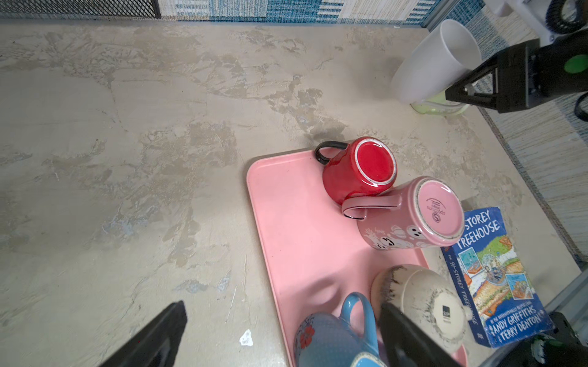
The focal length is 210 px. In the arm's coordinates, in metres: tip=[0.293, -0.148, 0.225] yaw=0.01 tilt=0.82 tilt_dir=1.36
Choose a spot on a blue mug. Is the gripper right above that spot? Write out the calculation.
Blue mug: pixel (327, 343)
Spot straight below the gripper: (245, 266)
Offset right in the picture ≈ 0.087 m
Offset up in the picture ≈ -0.070 m
Picture right, in the arm's axes = (cos(yaw), sin(yaw)) = (cos(0.01), sin(0.01)) = (1.000, 0.010)
Picture up, in the arm's axes = (-sin(yaw), cos(yaw)) = (-0.010, 1.000)
Move = offset right × picture right + offset up × picture up = 0.087 × (1.000, 0.010) + (-0.070) × (-0.010, 1.000) = (0.088, -0.069) m
New position = tip + move = (0.293, -0.148) + (0.088, -0.069) = (0.381, -0.217) m
Distance to move = √(0.088² + (-0.069)²) = 0.112 m
Lined up (within 0.02 m)? 0.112 ≥ 0.02, so no
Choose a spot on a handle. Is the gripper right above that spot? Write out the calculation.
Handle: pixel (341, 146)
Spot straight below the gripper: (245, 266)
Offset right in the picture ≈ 0.134 m
Offset up in the picture ≈ 0.162 m
Picture right, in the arm's axes = (cos(yaw), sin(yaw)) = (cos(0.01), sin(0.01)) = (1.000, 0.010)
Picture up, in the arm's axes = (-sin(yaw), cos(yaw)) = (-0.010, 1.000)
Move = offset right × picture right + offset up × picture up = 0.134 × (1.000, 0.010) + 0.162 × (-0.010, 1.000) = (0.132, 0.163) m
New position = tip + move = (0.293, -0.148) + (0.132, 0.163) = (0.425, 0.015) m
Distance to move = √(0.132² + 0.163²) = 0.210 m
Lined up (within 0.02 m)? 0.210 ≥ 0.02, so no
